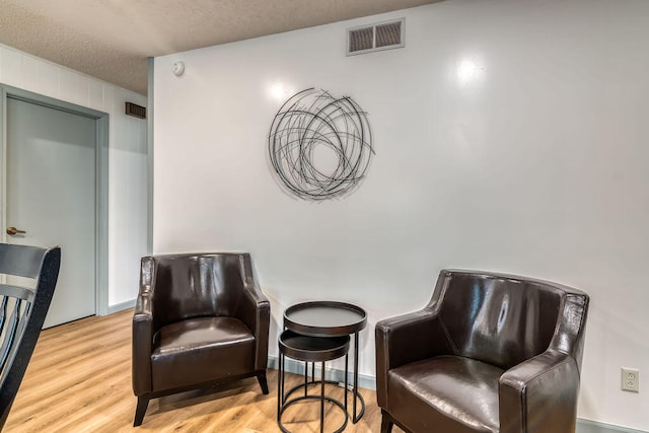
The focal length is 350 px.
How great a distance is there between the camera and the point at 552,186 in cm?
188

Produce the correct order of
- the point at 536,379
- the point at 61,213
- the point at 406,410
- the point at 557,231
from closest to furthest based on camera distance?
1. the point at 536,379
2. the point at 406,410
3. the point at 557,231
4. the point at 61,213

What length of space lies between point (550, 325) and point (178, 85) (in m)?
2.97

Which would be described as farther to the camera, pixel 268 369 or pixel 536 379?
pixel 268 369

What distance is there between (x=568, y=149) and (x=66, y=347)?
3823 mm

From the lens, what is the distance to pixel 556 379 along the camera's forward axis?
4.13 feet

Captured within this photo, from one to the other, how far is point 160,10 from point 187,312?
1.96 meters

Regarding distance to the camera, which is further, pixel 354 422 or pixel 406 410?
pixel 354 422

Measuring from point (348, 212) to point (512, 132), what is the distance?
107 cm

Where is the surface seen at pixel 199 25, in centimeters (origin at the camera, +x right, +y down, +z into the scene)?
(-86, -131, 238)

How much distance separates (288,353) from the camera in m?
1.80

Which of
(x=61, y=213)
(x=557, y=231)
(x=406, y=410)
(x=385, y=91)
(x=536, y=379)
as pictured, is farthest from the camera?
(x=61, y=213)

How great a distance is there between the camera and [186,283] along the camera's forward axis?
2.38 metres

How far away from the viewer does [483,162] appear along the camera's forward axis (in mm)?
2016

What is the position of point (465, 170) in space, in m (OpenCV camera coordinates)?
(0.84, -0.27, 2.05)

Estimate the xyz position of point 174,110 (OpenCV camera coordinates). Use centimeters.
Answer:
(-123, -87, 284)

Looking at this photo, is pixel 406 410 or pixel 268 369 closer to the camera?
pixel 406 410

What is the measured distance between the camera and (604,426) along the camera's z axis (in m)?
1.81

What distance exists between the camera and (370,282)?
89.9 inches

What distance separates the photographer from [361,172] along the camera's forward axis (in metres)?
2.29

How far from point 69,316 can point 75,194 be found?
1.19 metres

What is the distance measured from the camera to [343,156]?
2.33 metres

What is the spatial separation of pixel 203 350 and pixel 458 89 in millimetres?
2104
